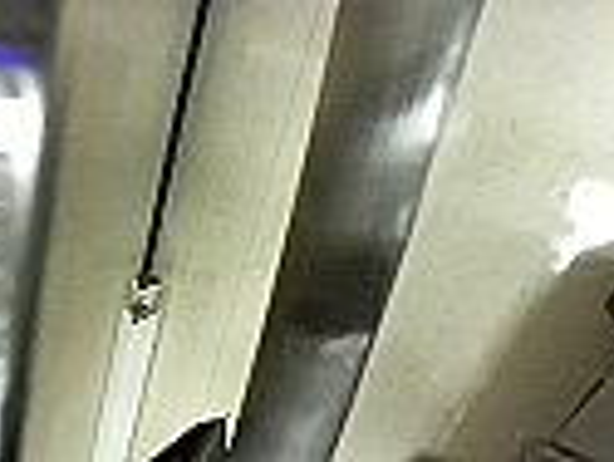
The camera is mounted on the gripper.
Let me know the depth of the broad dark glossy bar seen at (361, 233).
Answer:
138 mm.
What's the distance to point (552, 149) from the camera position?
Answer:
663 mm.
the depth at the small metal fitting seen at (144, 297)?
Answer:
894 mm.
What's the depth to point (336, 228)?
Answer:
139 mm.
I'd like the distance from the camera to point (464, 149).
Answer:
701 mm.
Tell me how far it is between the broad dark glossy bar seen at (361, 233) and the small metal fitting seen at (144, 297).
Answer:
842 mm.
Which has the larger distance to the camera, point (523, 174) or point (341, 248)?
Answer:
Point (523, 174).
